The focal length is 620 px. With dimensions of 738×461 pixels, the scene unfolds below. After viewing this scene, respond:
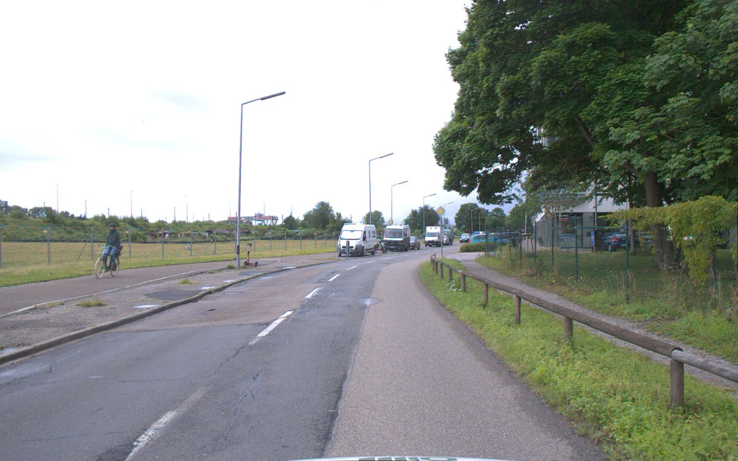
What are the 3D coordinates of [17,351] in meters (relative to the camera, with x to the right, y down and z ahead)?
(-5.02, 1.67, 8.72)

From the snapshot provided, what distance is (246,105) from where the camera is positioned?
33.1 m

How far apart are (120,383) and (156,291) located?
12.8 metres

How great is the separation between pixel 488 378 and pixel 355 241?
1654 inches

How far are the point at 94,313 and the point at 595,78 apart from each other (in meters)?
13.3

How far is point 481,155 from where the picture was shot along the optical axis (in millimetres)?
22675

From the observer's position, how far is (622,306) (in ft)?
37.6

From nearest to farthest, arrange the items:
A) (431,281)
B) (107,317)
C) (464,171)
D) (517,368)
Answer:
(517,368) < (107,317) < (431,281) < (464,171)

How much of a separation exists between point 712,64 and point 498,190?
13.1 metres

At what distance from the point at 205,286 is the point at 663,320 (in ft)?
50.9

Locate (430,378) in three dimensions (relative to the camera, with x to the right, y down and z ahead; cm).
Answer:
(58, 151, 647)

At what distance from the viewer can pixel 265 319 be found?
11.5m

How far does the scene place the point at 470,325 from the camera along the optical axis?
10.4 m

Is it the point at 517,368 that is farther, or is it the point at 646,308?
the point at 646,308

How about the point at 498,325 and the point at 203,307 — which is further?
the point at 203,307

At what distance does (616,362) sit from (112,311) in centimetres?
1105

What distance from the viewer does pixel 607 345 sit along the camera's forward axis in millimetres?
7745

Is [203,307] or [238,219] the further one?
[238,219]

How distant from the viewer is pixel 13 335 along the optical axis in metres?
10.3

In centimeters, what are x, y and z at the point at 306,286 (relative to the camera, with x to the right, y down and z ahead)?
(-217, 178, 1956)

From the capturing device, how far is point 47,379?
714 centimetres

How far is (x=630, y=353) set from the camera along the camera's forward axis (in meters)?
7.04

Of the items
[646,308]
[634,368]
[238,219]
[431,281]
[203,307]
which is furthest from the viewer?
[238,219]
